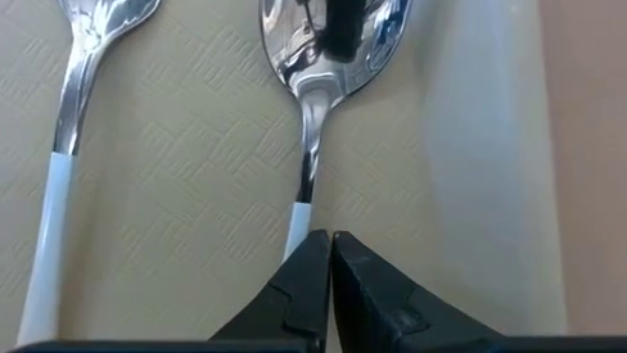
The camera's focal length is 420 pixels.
The camera's distance to the spoon at pixel (324, 45) comes out to 0.11 meters.
The fork at pixel (80, 96) lies at roughly 0.10 meters from the camera.
Pixel (185, 140) appears at a camera distance of 0.11 meters.
